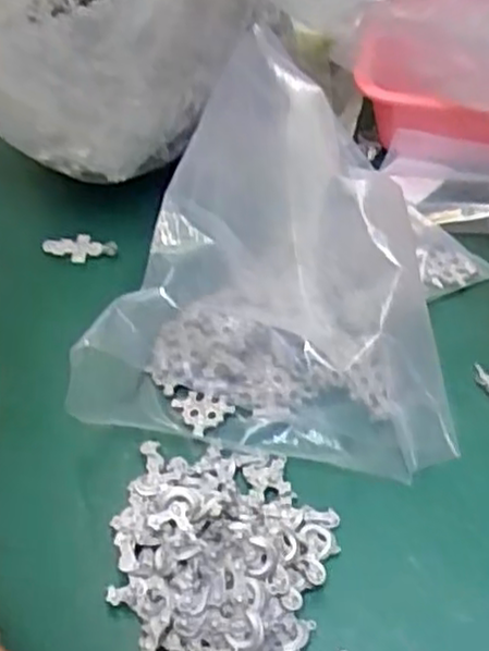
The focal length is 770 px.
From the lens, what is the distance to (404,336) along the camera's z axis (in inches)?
20.90

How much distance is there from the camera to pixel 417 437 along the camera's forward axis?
0.51 m

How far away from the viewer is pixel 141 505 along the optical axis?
18.15 inches

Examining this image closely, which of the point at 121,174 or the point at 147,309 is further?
the point at 121,174

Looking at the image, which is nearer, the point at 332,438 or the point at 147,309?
the point at 147,309

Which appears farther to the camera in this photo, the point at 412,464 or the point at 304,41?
the point at 304,41

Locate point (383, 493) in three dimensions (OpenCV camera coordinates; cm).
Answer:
(8.9, 10.7, 48.2)

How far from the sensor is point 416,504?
1.572ft

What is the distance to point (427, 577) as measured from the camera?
44.9cm

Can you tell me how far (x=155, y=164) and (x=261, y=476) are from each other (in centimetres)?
31.1

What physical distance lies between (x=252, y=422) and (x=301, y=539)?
0.09m

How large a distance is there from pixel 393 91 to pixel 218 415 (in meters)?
0.35

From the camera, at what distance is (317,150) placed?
0.58m

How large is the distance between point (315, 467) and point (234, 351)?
99 millimetres

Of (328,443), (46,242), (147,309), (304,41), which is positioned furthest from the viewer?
(304,41)

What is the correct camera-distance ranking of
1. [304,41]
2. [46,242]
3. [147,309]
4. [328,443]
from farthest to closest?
[304,41], [46,242], [328,443], [147,309]

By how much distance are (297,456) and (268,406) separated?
4.5cm

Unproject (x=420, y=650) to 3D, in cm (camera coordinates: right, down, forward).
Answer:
(9.8, 18.1, 41.4)

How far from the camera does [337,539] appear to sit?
45.8 centimetres

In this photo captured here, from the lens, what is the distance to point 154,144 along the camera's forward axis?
2.138 feet

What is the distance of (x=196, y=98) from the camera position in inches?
25.18

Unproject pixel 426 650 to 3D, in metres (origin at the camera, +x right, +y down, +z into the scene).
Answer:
(0.102, 0.181, 0.415)

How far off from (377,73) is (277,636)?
523mm
